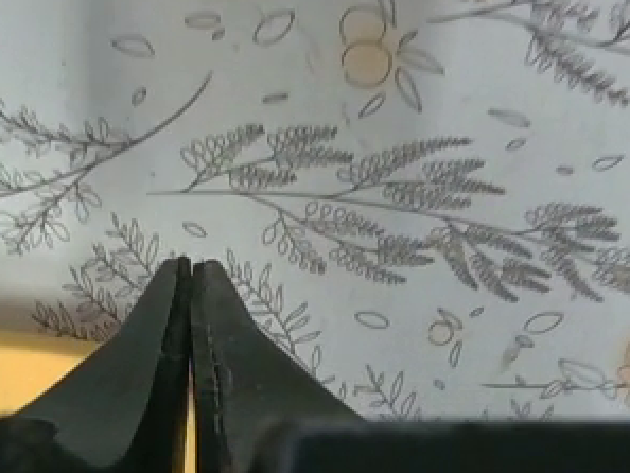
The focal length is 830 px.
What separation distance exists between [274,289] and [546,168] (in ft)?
0.219

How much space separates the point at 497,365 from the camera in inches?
8.22

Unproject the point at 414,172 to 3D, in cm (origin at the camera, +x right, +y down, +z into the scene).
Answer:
(2.2, -1.4, 19.0)

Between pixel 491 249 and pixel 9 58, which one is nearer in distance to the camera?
pixel 9 58

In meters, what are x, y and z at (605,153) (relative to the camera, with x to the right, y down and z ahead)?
(0.063, -0.018, 0.190)

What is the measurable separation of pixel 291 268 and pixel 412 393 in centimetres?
4.4

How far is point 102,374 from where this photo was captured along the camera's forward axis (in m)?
0.091

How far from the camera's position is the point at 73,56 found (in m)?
0.176

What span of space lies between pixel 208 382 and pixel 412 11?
0.364ft

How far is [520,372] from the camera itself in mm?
210

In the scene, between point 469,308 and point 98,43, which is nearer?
point 98,43

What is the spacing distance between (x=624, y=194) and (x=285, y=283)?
7.8cm

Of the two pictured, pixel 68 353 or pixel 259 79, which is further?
pixel 68 353

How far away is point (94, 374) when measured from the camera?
0.091 metres

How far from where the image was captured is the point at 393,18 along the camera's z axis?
177 mm

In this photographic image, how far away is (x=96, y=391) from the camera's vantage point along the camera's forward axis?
0.280 feet

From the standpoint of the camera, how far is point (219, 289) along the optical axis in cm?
12.6

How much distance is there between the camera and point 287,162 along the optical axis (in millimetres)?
187

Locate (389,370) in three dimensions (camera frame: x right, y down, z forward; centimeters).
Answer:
(1.7, 3.2, 20.8)

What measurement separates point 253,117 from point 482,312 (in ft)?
0.233
